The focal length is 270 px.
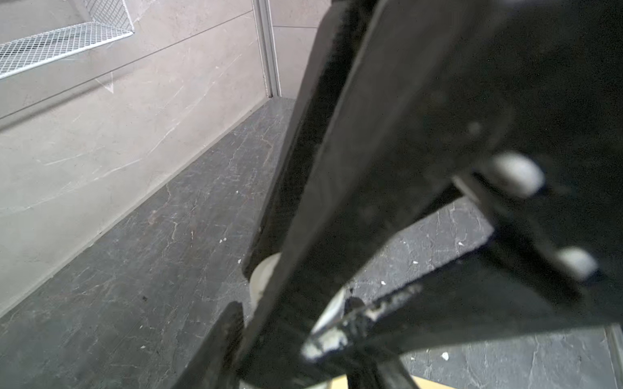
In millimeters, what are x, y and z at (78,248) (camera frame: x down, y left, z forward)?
(88, 412, 460)

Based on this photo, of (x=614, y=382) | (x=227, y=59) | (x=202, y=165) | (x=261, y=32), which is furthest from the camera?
(x=261, y=32)

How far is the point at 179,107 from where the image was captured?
576 millimetres

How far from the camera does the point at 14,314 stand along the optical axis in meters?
0.388

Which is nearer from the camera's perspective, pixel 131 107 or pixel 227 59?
pixel 131 107

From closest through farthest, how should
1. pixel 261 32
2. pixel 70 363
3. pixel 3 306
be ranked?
pixel 70 363
pixel 3 306
pixel 261 32

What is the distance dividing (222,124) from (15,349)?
534mm

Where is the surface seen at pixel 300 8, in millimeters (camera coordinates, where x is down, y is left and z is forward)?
(-460, 29, 667)

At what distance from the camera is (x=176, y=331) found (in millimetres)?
366

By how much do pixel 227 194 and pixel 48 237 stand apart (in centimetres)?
29.7

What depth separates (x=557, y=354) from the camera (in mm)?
336

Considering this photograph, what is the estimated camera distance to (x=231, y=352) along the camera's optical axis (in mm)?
83

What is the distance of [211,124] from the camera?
674 millimetres

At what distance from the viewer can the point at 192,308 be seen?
0.385 metres

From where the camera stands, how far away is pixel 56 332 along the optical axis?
0.370m

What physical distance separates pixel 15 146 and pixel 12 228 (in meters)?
0.119

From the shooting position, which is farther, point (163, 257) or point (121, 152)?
point (121, 152)

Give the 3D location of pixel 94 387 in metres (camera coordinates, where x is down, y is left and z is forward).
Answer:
(0.212, 0.257, 0.327)

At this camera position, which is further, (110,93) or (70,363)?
(110,93)

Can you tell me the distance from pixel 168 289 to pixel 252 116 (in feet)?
1.575

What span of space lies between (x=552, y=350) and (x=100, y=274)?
0.612 m

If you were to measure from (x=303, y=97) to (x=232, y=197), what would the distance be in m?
0.485

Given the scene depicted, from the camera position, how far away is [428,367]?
1.087ft
